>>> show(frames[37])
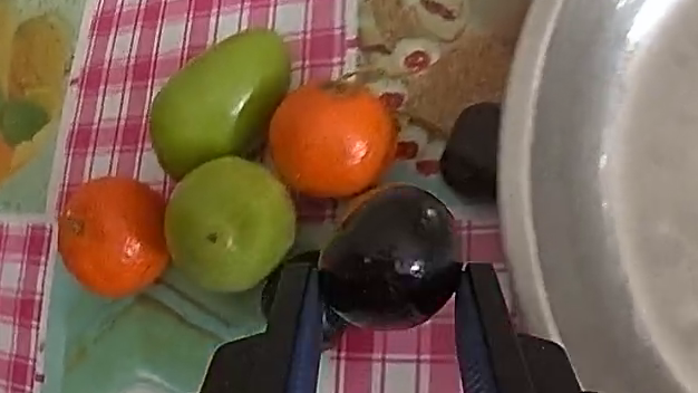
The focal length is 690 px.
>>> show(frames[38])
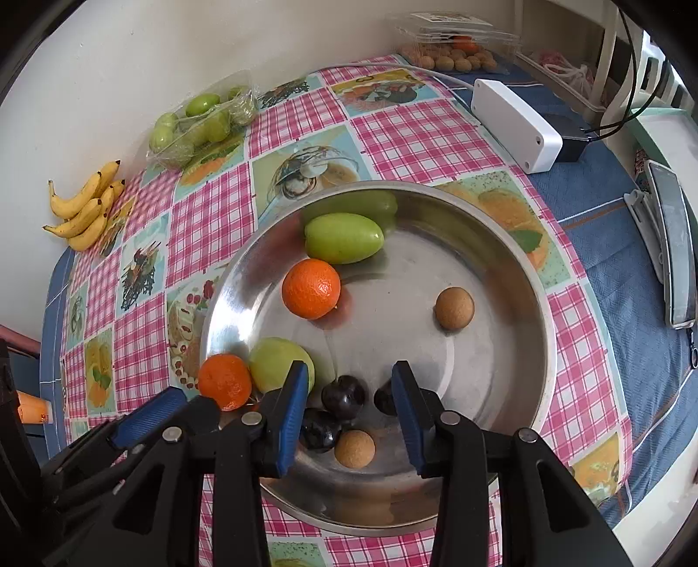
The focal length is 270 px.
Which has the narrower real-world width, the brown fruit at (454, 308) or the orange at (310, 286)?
brown fruit
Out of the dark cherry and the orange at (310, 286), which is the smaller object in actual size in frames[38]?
dark cherry
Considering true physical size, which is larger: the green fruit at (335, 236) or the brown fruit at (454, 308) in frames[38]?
green fruit
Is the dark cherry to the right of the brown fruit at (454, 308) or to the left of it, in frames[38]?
left
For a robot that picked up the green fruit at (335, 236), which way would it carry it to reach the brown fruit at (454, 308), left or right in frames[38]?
right
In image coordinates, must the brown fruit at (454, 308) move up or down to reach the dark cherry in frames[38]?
down
